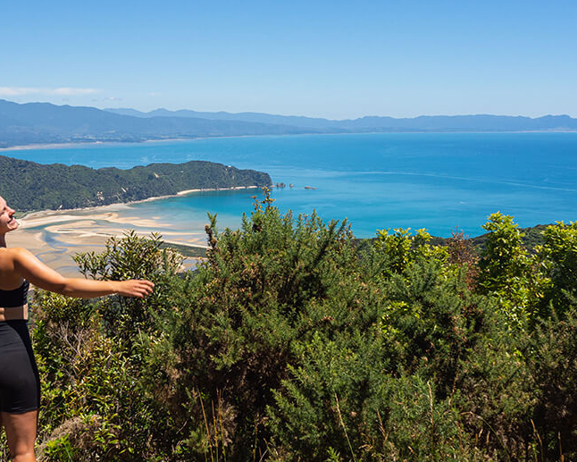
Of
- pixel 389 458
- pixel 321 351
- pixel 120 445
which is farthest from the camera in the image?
pixel 120 445

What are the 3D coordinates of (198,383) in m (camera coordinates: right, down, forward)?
(-0.64, 1.09, 3.53)

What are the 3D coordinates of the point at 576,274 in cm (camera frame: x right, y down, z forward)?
(690, 106, 1280)

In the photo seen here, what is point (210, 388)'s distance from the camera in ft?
11.6

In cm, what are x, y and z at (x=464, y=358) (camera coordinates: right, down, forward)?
(123, 91, 370)

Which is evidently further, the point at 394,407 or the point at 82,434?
the point at 82,434

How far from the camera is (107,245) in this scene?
16.6 feet

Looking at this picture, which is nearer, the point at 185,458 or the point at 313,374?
the point at 313,374

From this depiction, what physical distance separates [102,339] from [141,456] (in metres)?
1.06

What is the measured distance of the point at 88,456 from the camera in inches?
148

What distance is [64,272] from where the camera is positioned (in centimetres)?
7084

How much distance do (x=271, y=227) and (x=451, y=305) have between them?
1741 millimetres

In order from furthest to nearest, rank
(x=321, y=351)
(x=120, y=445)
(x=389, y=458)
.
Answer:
(x=120, y=445) → (x=321, y=351) → (x=389, y=458)

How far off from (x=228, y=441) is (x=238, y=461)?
19 centimetres

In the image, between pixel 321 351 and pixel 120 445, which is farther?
pixel 120 445

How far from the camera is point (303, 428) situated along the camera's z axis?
2822 mm

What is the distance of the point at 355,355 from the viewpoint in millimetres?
3123

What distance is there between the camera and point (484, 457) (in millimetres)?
2991

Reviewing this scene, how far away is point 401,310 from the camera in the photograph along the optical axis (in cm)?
436

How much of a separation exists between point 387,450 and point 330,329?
1.23 m

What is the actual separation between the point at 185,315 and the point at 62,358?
138 centimetres

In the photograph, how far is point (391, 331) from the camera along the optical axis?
385cm

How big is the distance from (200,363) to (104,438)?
1.02 metres
